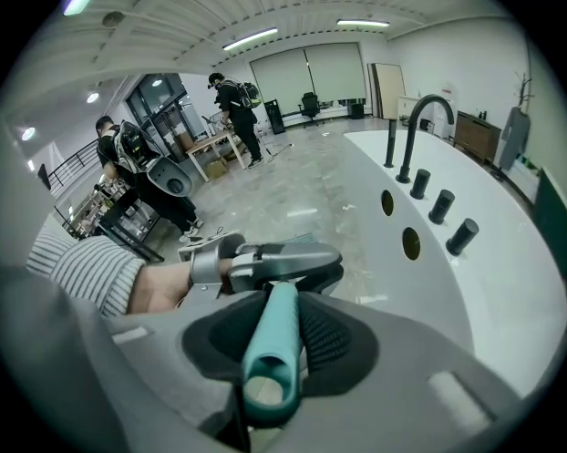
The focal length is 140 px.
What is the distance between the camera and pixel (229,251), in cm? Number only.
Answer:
15.5
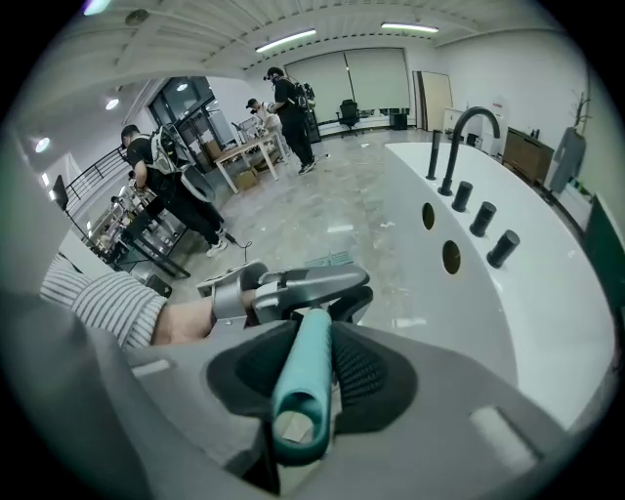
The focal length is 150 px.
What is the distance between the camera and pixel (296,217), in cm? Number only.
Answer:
152.5
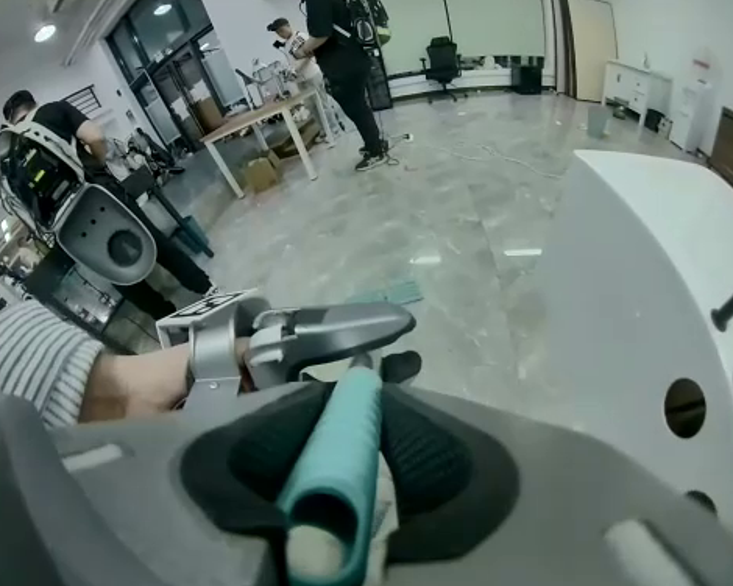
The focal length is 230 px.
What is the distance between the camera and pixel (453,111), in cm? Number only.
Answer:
258.4
